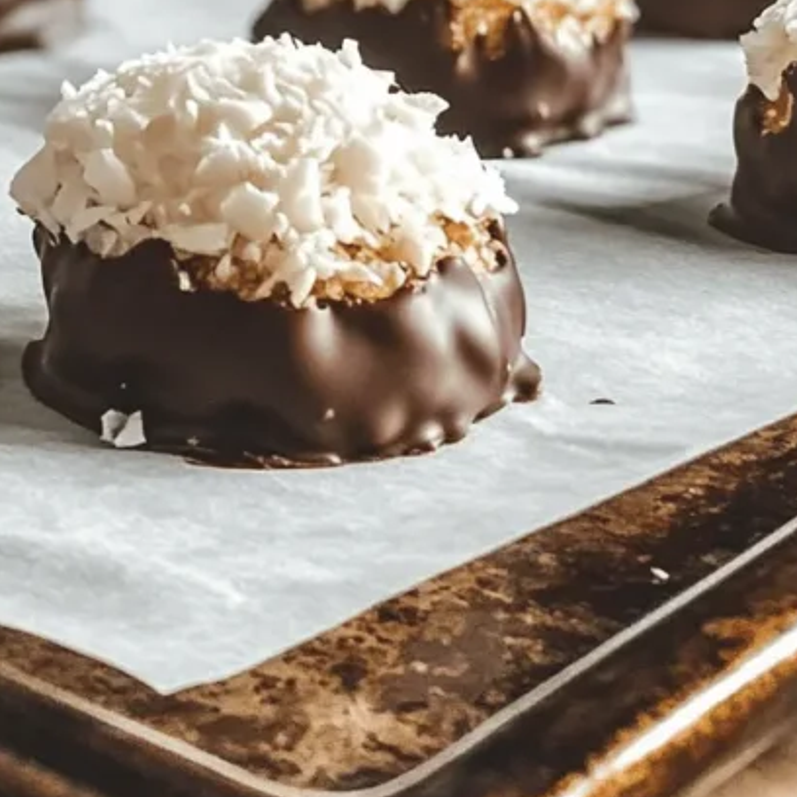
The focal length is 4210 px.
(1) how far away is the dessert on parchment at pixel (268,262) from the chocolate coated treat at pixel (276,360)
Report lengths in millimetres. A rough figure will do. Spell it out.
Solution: Eleven millimetres
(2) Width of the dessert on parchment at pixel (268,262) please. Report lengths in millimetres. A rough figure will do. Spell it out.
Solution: Fifty-four millimetres
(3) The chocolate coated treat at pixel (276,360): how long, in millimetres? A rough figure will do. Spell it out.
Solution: Fifty-one millimetres
